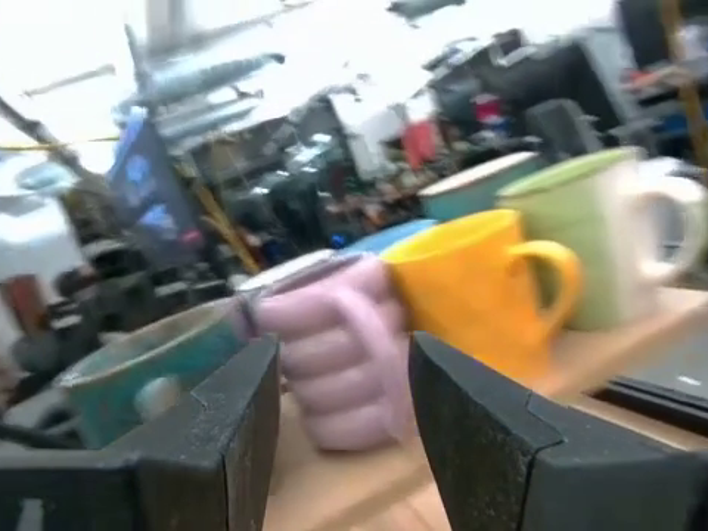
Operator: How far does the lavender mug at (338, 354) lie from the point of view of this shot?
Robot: 27 cm
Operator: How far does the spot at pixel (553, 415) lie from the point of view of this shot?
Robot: 7 cm
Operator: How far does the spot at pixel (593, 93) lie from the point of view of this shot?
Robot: 380 cm
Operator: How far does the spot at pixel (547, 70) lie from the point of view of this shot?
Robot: 398 cm
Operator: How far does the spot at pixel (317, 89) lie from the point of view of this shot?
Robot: 460 cm
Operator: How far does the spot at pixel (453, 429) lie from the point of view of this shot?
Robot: 8 cm
